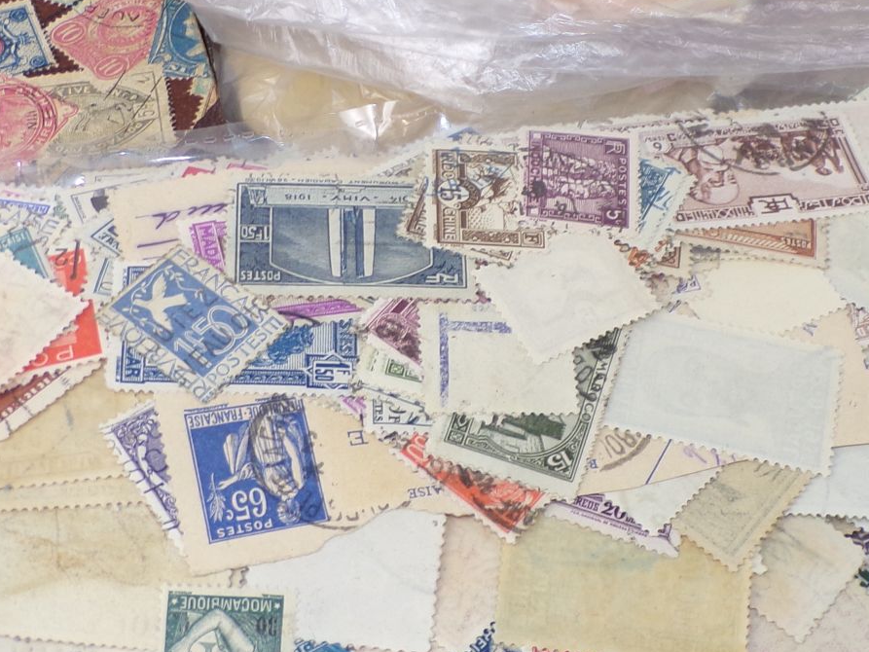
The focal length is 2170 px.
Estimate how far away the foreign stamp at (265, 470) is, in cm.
32.4
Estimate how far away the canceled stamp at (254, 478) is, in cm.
32.4
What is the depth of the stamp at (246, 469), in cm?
32.4
